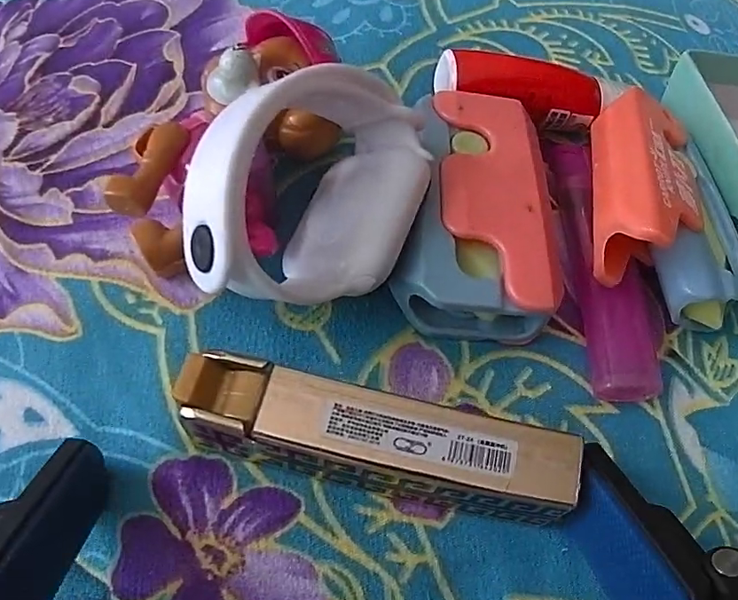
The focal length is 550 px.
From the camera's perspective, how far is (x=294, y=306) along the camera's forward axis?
0.133 metres

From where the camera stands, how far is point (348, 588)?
99 mm

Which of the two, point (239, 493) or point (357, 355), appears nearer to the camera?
point (239, 493)

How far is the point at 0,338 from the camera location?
11.9 centimetres

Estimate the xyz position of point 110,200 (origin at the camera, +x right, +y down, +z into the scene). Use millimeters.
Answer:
(-61, -23, 117)

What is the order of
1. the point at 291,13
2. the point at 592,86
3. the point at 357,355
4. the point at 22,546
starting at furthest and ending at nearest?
the point at 291,13 → the point at 592,86 → the point at 357,355 → the point at 22,546

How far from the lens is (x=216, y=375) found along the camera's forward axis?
102 mm

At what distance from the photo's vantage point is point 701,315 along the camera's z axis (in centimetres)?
12.5

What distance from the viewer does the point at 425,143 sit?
140 mm

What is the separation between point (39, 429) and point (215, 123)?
81 millimetres

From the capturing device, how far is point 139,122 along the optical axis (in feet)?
0.528

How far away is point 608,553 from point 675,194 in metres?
0.088

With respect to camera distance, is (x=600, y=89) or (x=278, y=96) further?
(x=600, y=89)

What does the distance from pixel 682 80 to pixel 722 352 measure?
0.300 feet

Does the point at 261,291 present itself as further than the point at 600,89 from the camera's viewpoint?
No

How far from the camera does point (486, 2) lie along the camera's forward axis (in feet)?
0.654

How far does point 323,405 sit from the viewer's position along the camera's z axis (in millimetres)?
100

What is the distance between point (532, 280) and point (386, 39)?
11.4cm

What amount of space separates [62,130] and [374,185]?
0.374ft

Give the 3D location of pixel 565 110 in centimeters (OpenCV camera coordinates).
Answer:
(6.3, -5.9, 15.6)

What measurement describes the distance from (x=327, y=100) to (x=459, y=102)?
0.153 feet

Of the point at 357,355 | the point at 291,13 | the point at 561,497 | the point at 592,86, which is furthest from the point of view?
the point at 291,13

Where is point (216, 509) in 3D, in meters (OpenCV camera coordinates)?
(-0.031, 0.044, 0.104)
